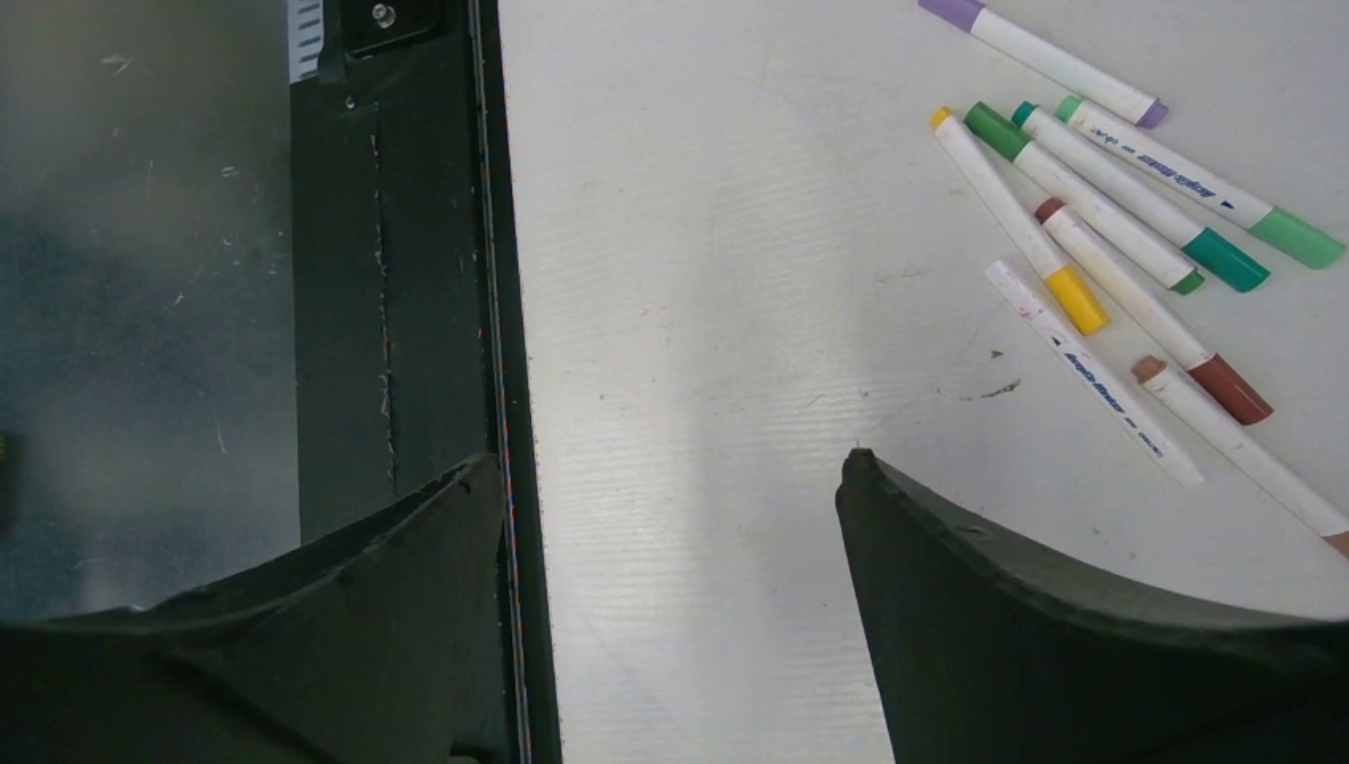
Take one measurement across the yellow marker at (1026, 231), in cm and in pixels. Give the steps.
Physical span ~ 12.2 cm
Edges: (937, 111), (1098, 328)
Apparent span = sqrt((1098 - 937)**2 + (328 - 111)**2) = 270 px
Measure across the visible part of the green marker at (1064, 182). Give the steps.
Physical span ~ 12.3 cm
Edges: (971, 108), (1196, 288)
Apparent span = sqrt((1196 - 971)**2 + (288 - 108)**2) = 288 px
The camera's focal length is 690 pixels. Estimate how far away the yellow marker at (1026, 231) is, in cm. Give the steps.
Distance = focal length * physical span / apparent span = 690 * 12.2 / 270 = 31.2 cm
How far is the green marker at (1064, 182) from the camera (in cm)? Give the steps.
Distance = focal length * physical span / apparent span = 690 * 12.3 / 288 = 29.5 cm
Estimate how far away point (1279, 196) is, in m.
0.284
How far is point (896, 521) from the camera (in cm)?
11.2
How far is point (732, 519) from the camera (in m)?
0.337
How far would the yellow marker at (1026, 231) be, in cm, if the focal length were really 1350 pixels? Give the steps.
Distance = focal length * physical span / apparent span = 1350 * 12.2 / 270 = 61.0 cm
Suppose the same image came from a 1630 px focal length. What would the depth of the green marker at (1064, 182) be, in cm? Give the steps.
Distance = focal length * physical span / apparent span = 1630 * 12.3 / 288 = 69.6 cm
